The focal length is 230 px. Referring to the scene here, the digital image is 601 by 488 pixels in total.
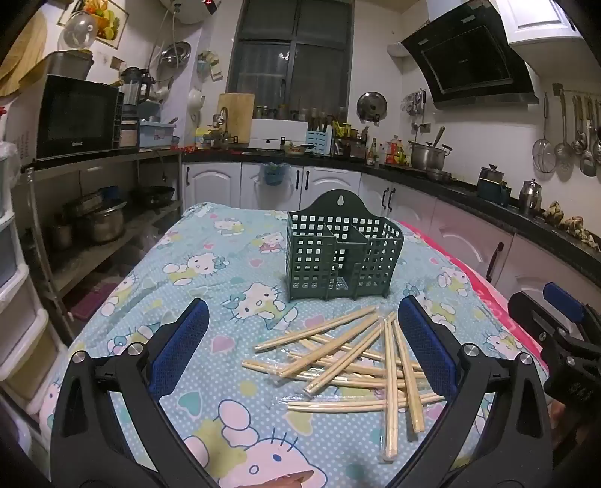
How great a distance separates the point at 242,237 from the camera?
560 millimetres

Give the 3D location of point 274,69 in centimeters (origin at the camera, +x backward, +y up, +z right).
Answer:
(-180.7, 165.0, -24.9)

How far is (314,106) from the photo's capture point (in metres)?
1.924

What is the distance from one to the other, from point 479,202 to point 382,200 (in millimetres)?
726

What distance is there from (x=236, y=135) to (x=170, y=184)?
750 mm

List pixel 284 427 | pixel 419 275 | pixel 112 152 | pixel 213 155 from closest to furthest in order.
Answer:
pixel 284 427
pixel 419 275
pixel 112 152
pixel 213 155

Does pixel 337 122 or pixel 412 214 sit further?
pixel 337 122

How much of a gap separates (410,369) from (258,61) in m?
2.510

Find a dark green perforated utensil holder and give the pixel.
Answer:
[344, 253]

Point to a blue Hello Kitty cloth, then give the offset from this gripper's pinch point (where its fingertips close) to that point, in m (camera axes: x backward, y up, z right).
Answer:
(210,263), offset (-0.294, -0.012, -0.173)

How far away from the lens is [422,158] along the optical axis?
1179 mm

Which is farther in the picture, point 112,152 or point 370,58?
point 370,58

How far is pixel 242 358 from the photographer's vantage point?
9.04 inches

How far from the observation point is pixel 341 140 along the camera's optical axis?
6.188 ft

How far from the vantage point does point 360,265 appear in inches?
13.65

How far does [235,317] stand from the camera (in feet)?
0.967

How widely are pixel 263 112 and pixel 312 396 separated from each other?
214.4cm

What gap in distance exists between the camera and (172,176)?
1.380 meters

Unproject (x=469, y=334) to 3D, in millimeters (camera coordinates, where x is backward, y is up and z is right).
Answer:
(-271, -152, 268)
